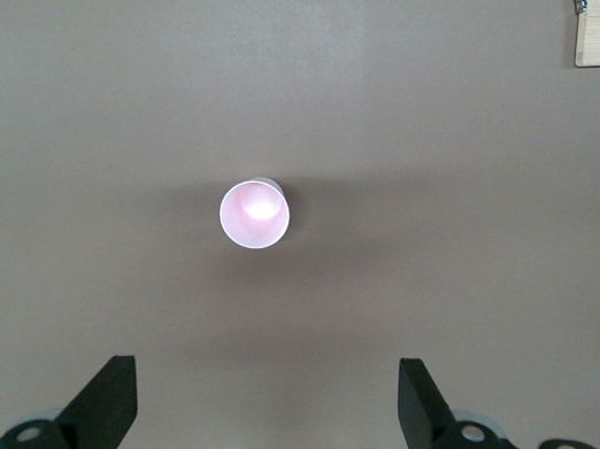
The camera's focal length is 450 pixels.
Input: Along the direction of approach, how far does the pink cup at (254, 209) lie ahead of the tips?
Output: 401 millimeters
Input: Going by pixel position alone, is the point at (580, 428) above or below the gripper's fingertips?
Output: below
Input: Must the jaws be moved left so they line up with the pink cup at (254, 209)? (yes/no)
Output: yes
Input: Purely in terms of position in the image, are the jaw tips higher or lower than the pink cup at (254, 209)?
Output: lower
